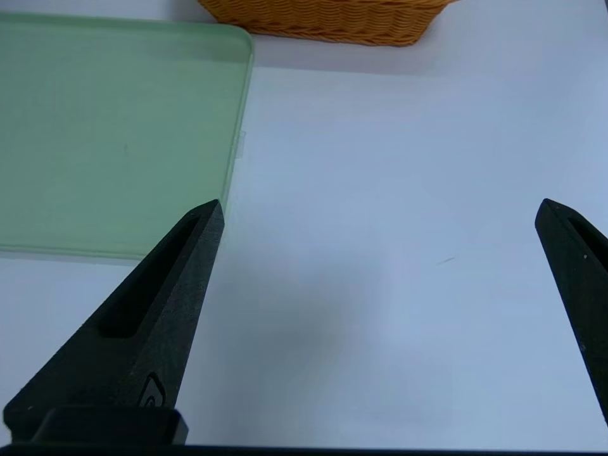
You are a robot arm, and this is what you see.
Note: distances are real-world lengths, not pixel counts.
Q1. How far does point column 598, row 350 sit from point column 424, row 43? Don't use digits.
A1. Forty-three centimetres

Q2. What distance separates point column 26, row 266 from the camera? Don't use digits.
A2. Thirty-six centimetres

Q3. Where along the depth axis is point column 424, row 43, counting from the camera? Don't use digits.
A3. Forty-four centimetres

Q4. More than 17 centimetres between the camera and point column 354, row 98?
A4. Yes

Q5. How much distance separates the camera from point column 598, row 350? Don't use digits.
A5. Eight centimetres

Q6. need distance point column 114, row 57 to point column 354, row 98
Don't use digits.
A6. Twenty-five centimetres

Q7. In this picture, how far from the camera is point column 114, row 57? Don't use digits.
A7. Forty-five centimetres

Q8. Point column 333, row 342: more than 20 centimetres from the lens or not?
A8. Yes

